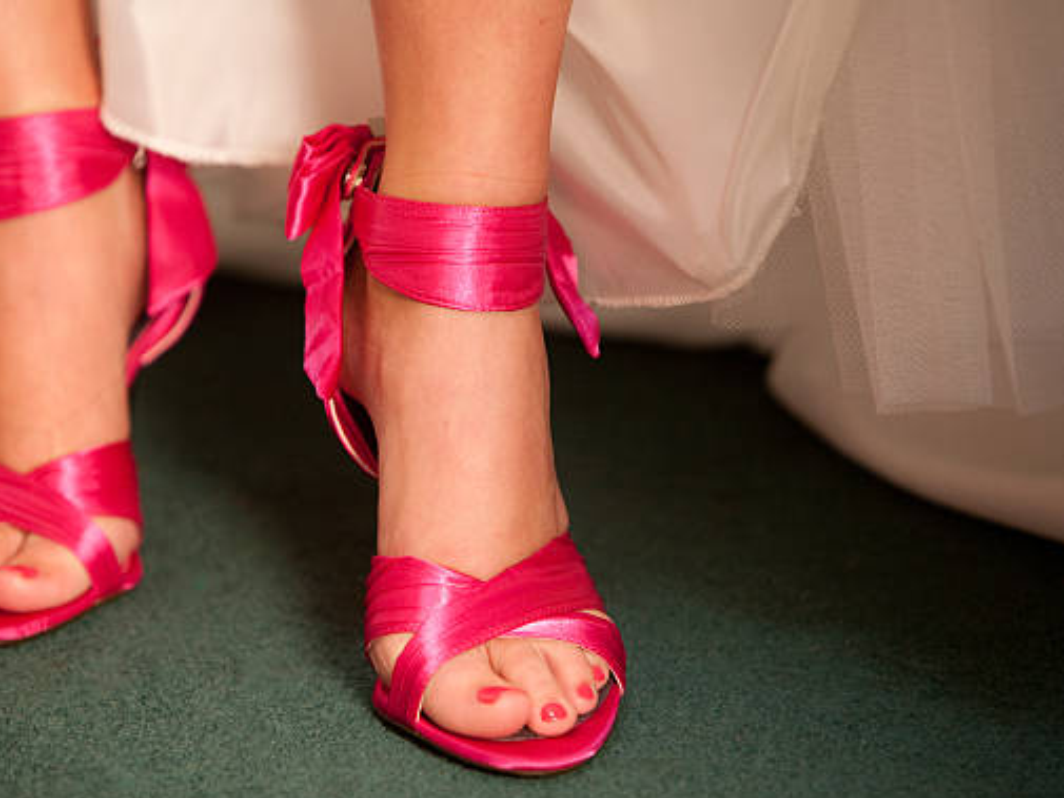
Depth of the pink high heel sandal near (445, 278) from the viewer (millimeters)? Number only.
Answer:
652
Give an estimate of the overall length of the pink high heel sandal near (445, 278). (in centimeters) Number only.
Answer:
23.0
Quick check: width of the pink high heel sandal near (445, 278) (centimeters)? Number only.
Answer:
9.1
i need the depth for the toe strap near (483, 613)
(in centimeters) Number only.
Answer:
65.1
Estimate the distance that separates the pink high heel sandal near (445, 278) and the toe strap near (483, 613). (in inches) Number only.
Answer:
4.6
